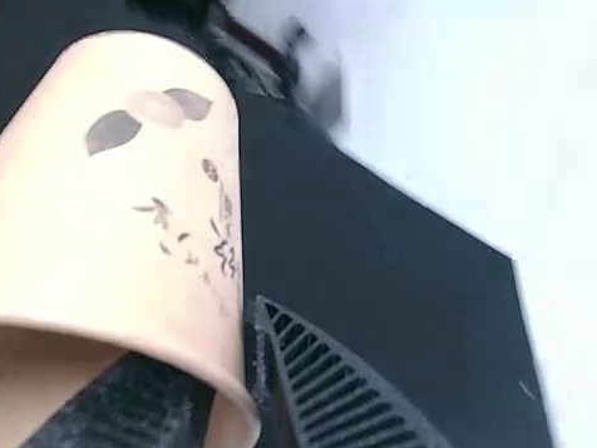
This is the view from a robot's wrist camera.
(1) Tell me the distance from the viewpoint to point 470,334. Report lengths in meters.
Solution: 0.528
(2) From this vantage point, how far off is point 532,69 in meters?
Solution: 0.809
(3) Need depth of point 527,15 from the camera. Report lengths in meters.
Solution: 0.855
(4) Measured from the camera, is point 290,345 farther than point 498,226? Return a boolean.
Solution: False
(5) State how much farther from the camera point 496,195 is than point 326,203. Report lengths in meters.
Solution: 0.283
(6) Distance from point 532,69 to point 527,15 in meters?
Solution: 0.105
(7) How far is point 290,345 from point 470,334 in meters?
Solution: 0.453
